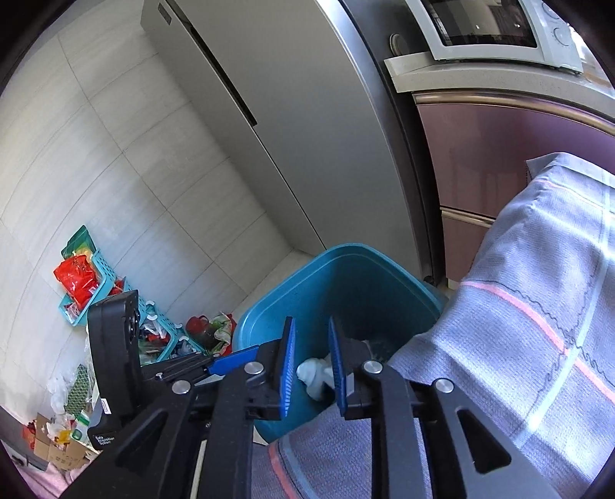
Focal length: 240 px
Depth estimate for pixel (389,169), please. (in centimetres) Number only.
50.6
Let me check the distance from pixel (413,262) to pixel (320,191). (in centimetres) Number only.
39.9
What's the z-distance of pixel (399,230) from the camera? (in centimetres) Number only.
65.9
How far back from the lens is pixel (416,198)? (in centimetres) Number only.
57.3
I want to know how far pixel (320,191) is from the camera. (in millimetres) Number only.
799
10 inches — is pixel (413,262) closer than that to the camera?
no
